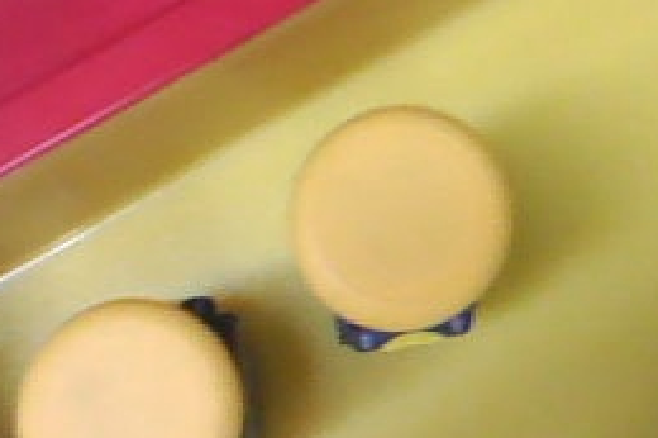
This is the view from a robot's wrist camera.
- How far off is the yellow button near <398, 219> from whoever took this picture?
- Close to 209 mm.
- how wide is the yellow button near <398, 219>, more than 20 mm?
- Yep
